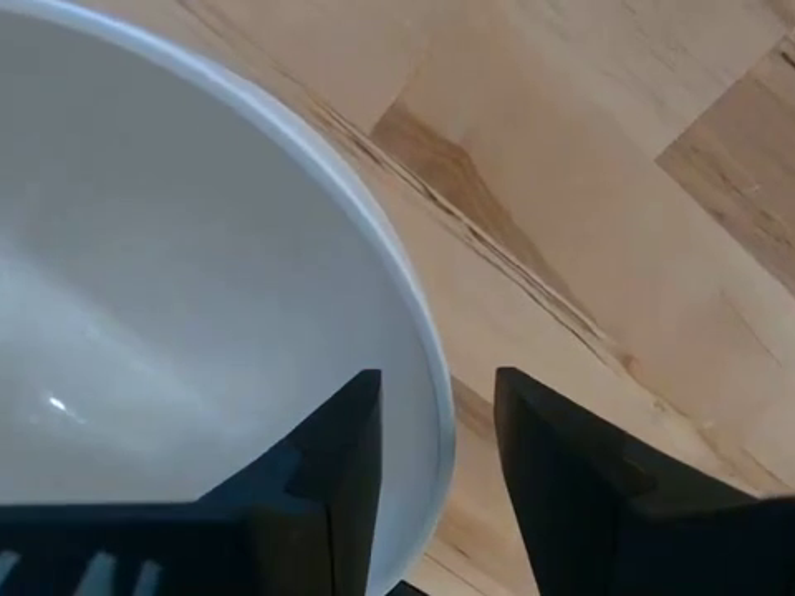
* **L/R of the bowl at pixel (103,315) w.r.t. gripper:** left
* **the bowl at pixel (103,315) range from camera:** 0.151 metres
